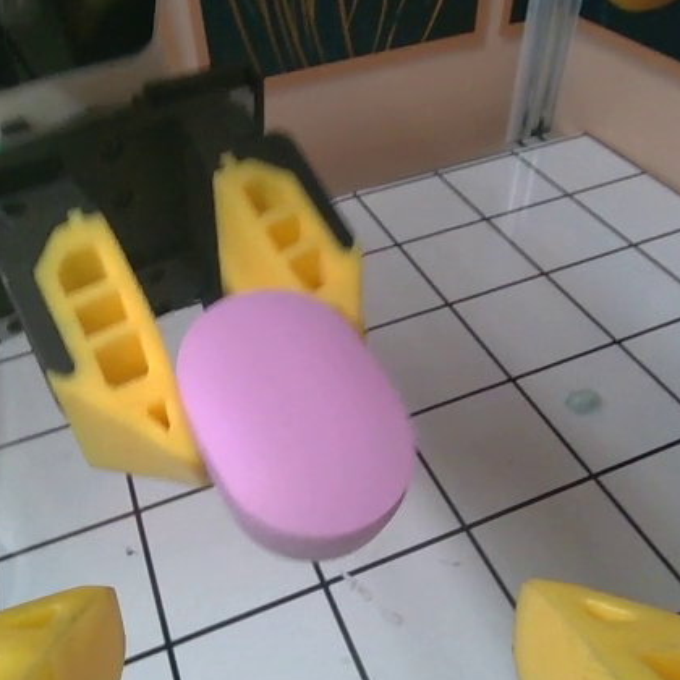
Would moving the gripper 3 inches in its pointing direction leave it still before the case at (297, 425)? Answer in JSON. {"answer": false}
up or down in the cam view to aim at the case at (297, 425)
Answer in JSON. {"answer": "up"}
